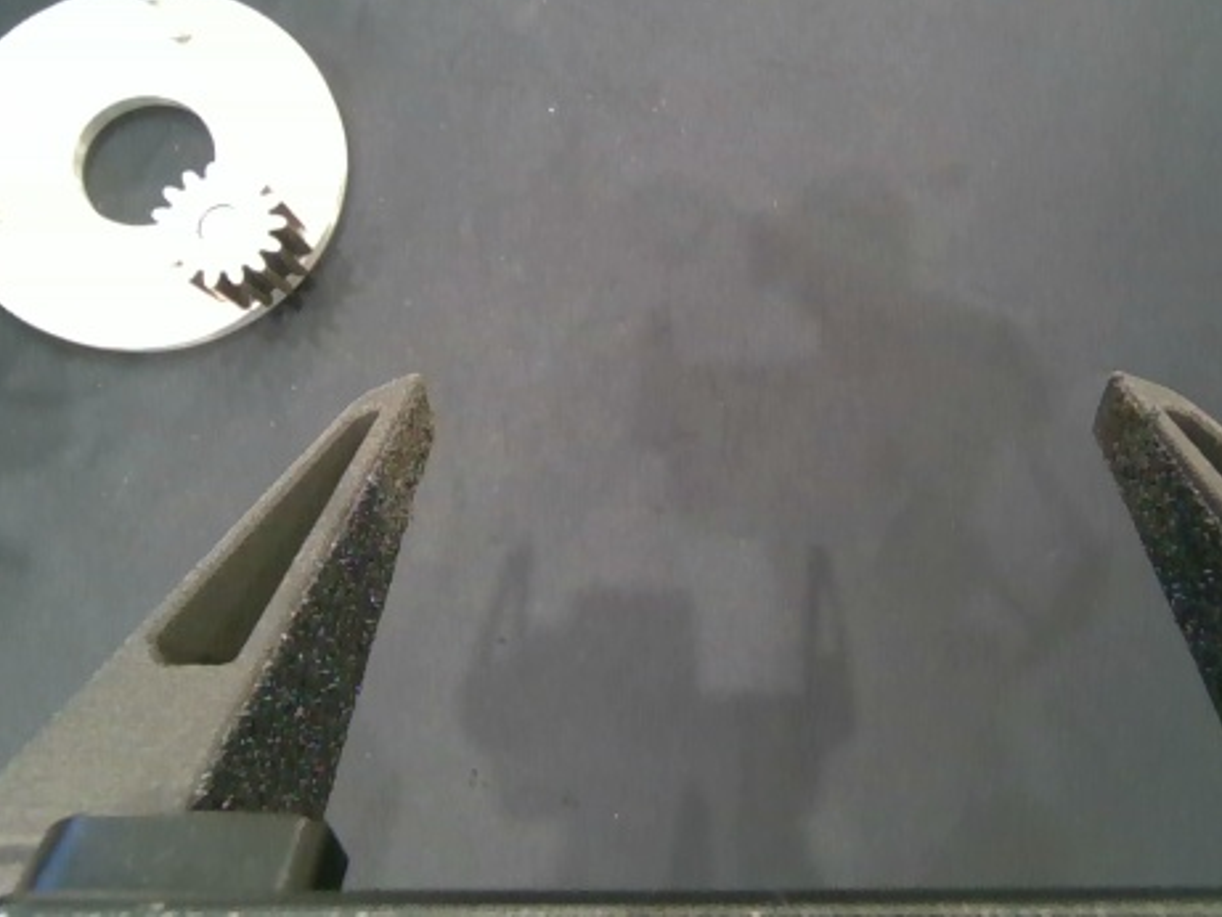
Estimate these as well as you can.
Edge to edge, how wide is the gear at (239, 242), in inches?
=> 2.0
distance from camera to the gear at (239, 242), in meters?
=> 0.289
